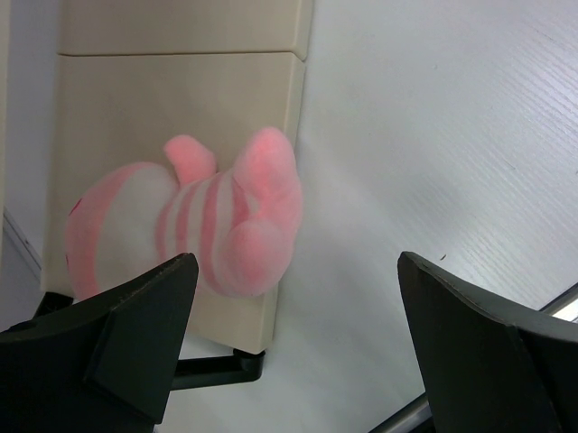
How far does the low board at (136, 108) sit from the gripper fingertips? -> The low board at (136, 108) is 23.1 cm away.
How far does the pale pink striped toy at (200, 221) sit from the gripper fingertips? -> The pale pink striped toy at (200, 221) is 8.3 cm away.
